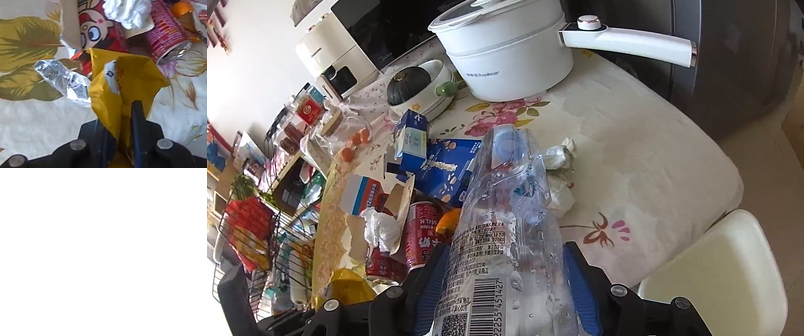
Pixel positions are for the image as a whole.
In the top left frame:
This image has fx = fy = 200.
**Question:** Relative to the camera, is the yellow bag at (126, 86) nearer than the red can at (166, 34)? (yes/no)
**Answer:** Yes

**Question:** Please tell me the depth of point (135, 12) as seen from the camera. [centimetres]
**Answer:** It's roughly 18.0 cm from the lens.

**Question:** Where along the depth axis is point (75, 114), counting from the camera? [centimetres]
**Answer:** 20.6 cm or so.

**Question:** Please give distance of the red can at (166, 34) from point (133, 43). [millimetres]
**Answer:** Approximately 44 mm.

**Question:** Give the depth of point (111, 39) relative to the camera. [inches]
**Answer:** It's 7.2 in away.

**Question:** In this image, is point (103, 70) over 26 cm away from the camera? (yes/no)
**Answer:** No

